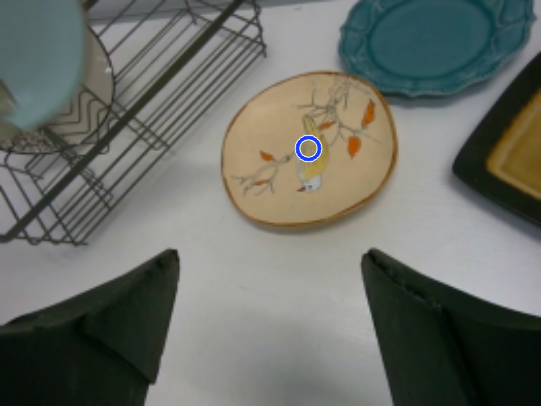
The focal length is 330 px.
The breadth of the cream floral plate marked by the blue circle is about 19.2cm.
